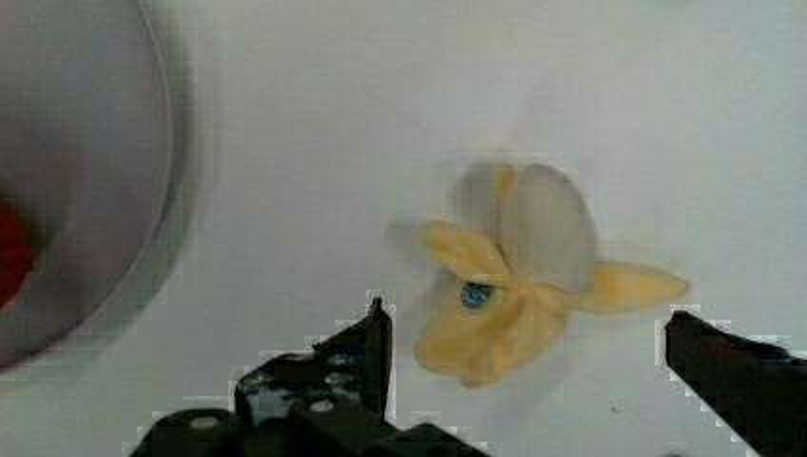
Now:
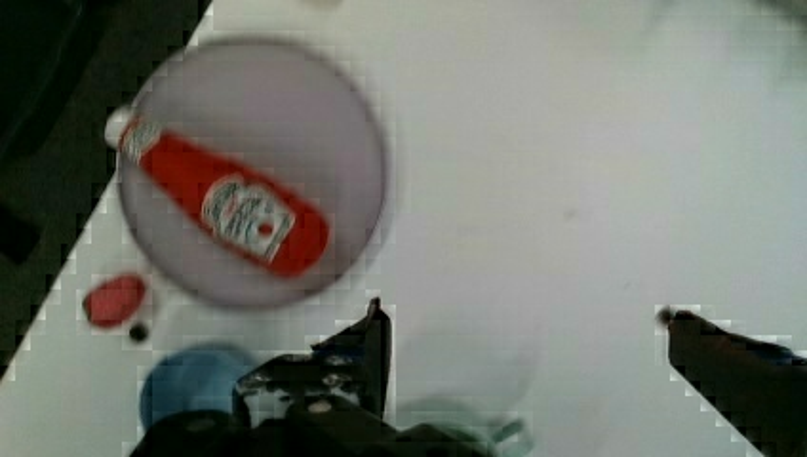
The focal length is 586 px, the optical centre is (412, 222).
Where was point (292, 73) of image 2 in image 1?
out of view
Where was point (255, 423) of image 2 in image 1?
on the gripper
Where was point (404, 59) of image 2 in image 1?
out of view
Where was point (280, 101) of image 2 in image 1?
out of view
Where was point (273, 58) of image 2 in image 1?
out of view
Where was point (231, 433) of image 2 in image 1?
on the gripper
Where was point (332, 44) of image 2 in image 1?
out of view
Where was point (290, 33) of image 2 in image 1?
out of view
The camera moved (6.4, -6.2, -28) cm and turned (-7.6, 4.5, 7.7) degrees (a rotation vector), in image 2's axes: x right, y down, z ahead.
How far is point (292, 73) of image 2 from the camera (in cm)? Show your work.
Same point in image 1: out of view, so can't triangulate
Depth by eye ~ 53.2 cm
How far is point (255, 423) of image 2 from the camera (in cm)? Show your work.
Same point in image 1: it moves with the camera, so can't triangulate
Depth by eye ~ 10.4 cm
